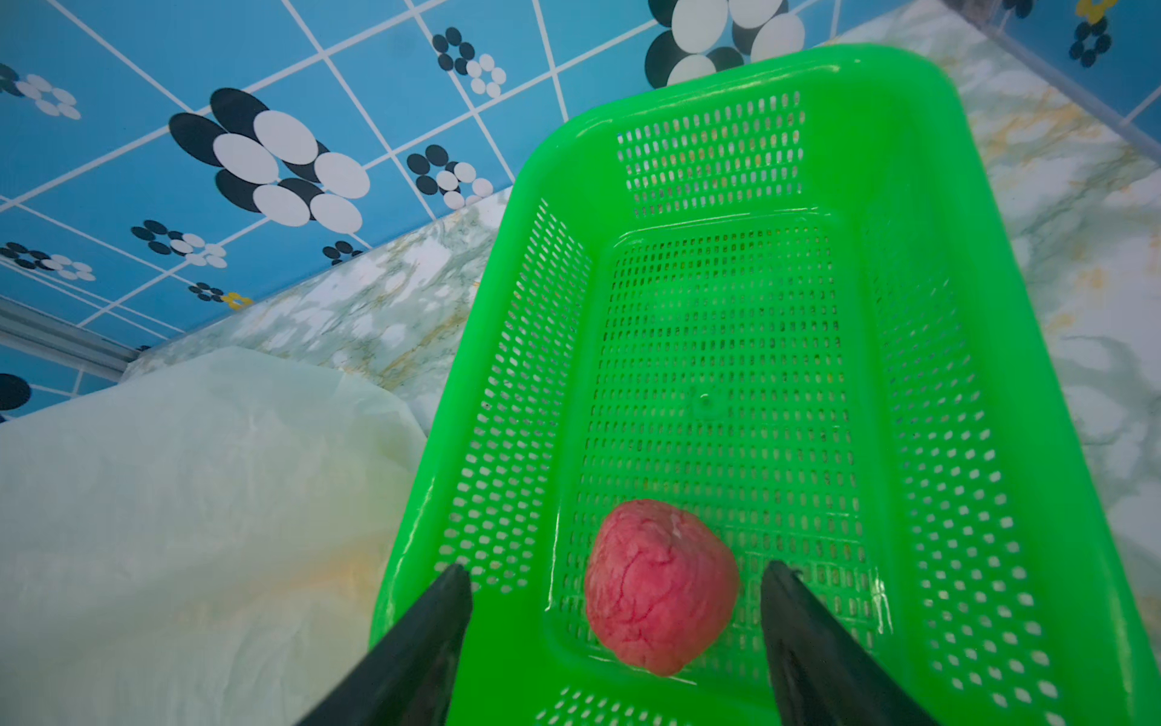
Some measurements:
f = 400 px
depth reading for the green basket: 6.0 in
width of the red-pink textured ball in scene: 2.6 in
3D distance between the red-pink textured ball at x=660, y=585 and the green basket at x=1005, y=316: 6.5 in
